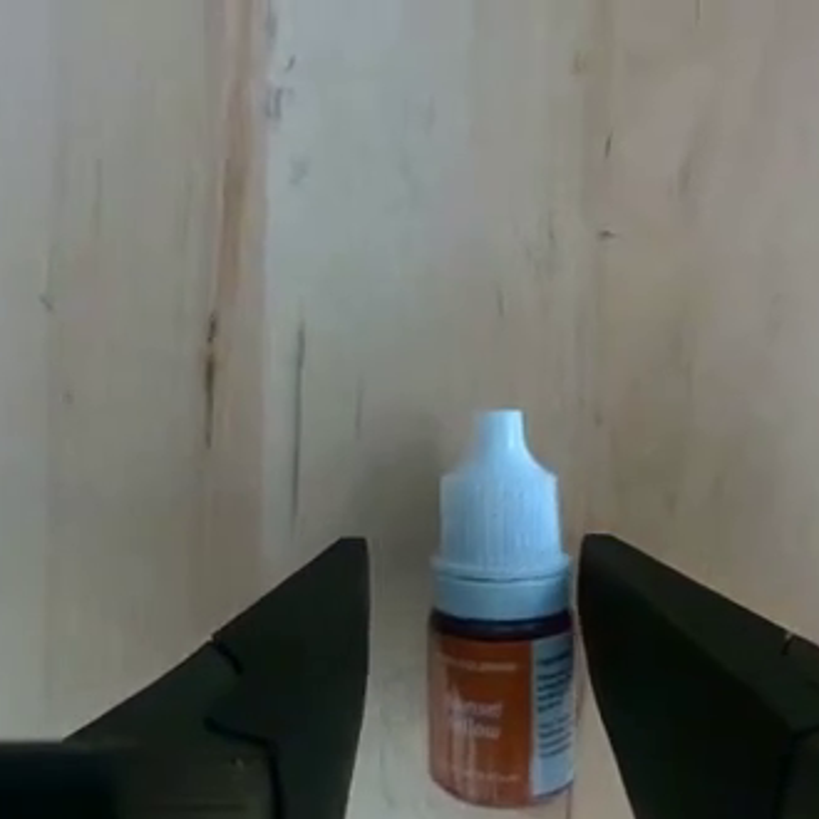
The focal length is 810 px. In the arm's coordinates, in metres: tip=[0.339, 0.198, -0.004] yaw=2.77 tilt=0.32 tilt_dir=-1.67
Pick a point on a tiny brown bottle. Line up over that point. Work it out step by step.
Tiny brown bottle: pixel (500, 651)
Spot straight below the gripper: (493, 581)
Gap right in the image: about 0.001 m
Gap up in the image: about -0.005 m
Image right, in the arm's axes = (cos(yaw), sin(yaw)) = (cos(2.77), sin(2.77)) = (-0.932, 0.363)
Image up, in the arm's axes = (-sin(yaw), cos(yaw)) = (-0.363, -0.932)
Move = gap right * image right + gap up * image up = 0.001 * (-0.932, 0.363) + (-0.005) * (-0.363, -0.932) = (0.001, 0.005) m
Goal = tip + move = (0.339, 0.198) + (0.001, 0.005) = (0.340, 0.203) m
Length of the move = sqrt(0.001^2 + 0.005^2) = 0.005 m
Lined up before moving (within 0.02 m)? 0.005 < 0.02, so yes
